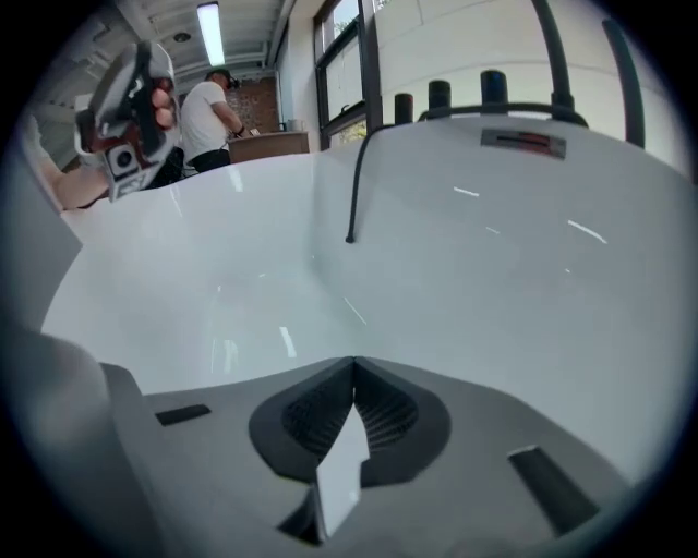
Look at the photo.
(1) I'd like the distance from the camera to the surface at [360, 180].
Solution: 39.4 cm
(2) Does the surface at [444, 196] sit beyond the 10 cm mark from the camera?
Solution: Yes
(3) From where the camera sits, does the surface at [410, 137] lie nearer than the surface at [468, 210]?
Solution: No
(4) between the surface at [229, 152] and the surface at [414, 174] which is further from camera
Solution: The surface at [229, 152]
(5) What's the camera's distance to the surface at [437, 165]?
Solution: 23.0 cm
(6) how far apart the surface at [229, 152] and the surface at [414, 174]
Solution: 98.2 cm
